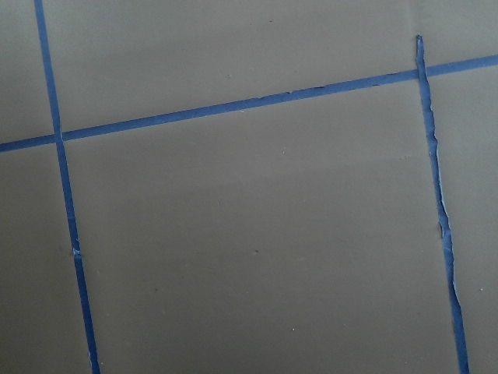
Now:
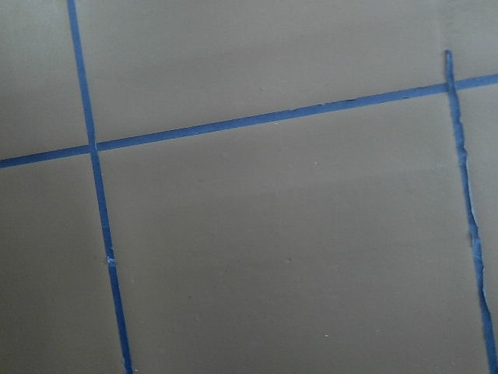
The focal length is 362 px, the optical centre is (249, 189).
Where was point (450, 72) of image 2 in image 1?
[420, 58]
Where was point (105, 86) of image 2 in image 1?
[70, 74]
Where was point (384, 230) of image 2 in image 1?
[353, 221]
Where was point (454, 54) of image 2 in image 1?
[425, 39]
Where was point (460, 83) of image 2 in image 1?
[431, 70]
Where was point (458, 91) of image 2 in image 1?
[429, 78]
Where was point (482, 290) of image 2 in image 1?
[452, 283]
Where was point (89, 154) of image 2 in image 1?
[54, 144]
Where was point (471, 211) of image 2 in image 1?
[442, 202]
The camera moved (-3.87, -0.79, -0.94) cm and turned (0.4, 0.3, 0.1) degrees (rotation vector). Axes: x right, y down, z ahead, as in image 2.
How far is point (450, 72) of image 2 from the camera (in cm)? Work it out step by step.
In image 1: (420, 58)
Lens distortion: small
With the camera's turn undone = (420, 58) rotated by (-0.4, -0.3, -0.1) degrees = (417, 61)
Disparity in x = 417 - 450 = -33 px
Pixels from centre = 417 - 249 = 168 px
Depth = (focal length * move right - pixels from centre * move ahead) / disparity = (362 * (-3.87) - 168 * (-0.94)) / (-33) = (-1400.94 - (-157.92)) / (-33) = -1243.02 / (-33) = 37.7 cm
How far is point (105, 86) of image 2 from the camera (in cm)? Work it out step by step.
In image 1: (70, 74)
Lens distortion: small
With the camera's turn undone = (70, 74) rotated by (-0.4, -0.3, -0.1) degrees = (68, 77)
Disparity in x = 68 - 105 = -37 px
Pixels from centre = 68 - 249 = -181 px
Depth = (focal length * move right - pixels from centre * move ahead) / disparity = (362 * (-3.87) - (-181) * (-0.94)) / (-37) = (-1400.94 - 170.14) / (-37) = -1571.08 / (-37) = 42.5 cm
